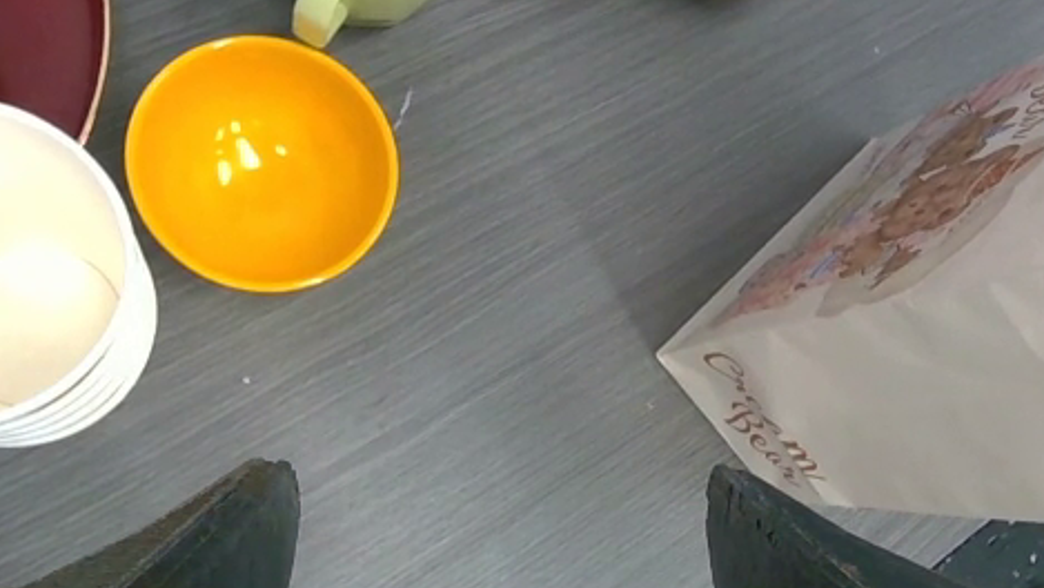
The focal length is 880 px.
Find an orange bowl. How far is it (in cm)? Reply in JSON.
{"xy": [261, 150], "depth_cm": 40.3}
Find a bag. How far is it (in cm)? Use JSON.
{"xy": [929, 346], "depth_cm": 31.2}
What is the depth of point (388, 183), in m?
0.385
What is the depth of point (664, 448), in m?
0.477
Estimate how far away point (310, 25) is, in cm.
35.6
